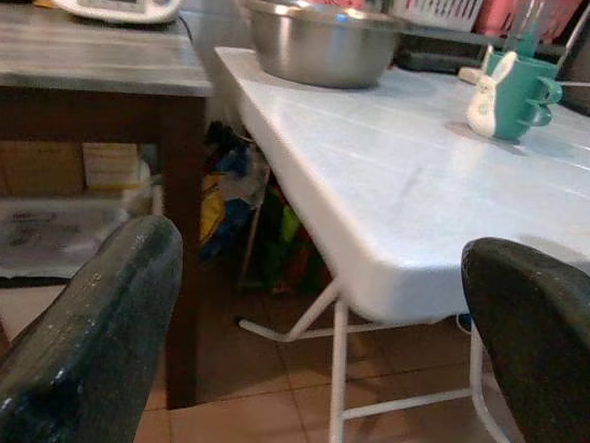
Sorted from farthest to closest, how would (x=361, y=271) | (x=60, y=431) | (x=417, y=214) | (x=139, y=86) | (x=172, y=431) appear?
(x=172, y=431)
(x=139, y=86)
(x=417, y=214)
(x=361, y=271)
(x=60, y=431)

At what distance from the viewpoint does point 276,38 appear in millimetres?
637

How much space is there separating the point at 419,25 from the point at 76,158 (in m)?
0.88

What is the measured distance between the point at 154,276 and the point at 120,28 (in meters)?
0.93

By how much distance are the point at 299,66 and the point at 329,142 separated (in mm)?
260

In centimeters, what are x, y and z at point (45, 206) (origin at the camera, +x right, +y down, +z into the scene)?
(-61.7, -3.6, 106.5)

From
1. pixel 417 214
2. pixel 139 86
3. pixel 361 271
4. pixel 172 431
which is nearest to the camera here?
pixel 361 271

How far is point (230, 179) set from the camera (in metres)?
0.99

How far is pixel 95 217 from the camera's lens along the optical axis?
1.07 meters

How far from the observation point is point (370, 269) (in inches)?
10.46

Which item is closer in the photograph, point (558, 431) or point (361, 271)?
point (558, 431)

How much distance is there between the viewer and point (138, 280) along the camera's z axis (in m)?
0.07

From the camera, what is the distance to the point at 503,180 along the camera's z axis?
1.359ft

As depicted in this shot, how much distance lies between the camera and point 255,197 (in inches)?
39.90

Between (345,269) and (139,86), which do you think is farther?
(139,86)

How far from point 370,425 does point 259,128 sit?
30.92 inches

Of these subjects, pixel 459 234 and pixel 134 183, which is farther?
pixel 134 183

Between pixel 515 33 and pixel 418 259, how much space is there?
3.127ft

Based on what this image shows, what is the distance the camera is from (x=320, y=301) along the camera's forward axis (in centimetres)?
83.6

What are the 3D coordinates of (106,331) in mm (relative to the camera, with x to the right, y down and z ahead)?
(-28, 16, 63)

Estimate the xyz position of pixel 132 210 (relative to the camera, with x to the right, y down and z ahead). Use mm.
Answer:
(-414, -29, 1104)

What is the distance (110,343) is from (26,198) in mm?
1193

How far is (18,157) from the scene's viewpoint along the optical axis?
1.02 m
